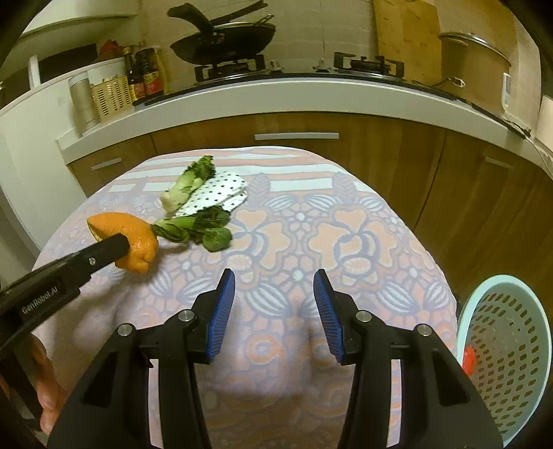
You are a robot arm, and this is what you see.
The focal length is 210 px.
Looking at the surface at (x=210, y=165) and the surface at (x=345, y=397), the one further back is the surface at (x=210, y=165).
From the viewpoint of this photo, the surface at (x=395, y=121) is 29.4 cm away.
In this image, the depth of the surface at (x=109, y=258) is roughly 11.6 cm.
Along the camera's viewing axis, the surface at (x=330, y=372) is 11.0 cm out.
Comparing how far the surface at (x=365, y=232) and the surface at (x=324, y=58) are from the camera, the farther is the surface at (x=324, y=58).
